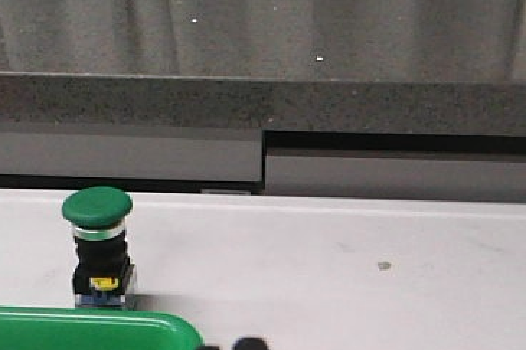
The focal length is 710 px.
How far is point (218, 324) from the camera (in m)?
0.414
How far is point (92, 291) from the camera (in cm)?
39.2
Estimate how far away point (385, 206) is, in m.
0.533
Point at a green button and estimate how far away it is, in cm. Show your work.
Pixel: (97, 242)
Edges: (96, 187), (98, 306)
Size in pixels = √((98 − 96)² + (306 − 187)²) = 119 px
True size ≈ 6.6 cm
Depth = focal length × true size / size in pixels = 710 × 6.6 / 119 = 39.4 cm
